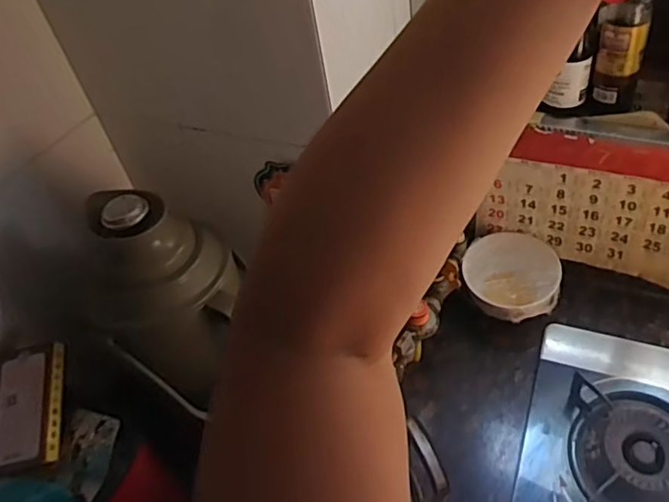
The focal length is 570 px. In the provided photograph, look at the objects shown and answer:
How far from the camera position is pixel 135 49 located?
671mm

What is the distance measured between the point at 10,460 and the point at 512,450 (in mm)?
535

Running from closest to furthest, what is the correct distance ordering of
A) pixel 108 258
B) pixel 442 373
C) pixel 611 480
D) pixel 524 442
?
pixel 108 258, pixel 611 480, pixel 524 442, pixel 442 373

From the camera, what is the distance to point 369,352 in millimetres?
231

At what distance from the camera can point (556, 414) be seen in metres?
0.747

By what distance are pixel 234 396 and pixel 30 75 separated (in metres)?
0.528

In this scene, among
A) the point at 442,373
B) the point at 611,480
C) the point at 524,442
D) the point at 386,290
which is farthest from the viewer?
the point at 442,373

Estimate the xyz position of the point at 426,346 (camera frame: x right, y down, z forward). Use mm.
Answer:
(144, 140, 851)

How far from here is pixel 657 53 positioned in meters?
0.740

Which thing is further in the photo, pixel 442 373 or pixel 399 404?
pixel 442 373

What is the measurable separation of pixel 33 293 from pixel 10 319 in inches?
1.28

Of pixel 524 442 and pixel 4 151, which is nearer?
pixel 4 151

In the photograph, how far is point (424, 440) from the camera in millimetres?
599

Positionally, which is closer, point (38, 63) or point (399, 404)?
point (399, 404)

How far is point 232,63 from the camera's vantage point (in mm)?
707

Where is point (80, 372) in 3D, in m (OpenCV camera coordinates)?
(-0.246, 0.118, 0.648)

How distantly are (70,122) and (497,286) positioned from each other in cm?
58.2

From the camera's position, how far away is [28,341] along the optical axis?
663mm

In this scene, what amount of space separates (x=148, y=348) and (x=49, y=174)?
0.216 metres

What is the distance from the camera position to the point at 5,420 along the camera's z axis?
0.610m

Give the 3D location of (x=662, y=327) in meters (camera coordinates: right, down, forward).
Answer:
(0.495, 0.117, 0.791)

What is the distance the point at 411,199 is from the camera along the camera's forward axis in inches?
8.72

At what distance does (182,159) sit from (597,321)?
25.01 inches
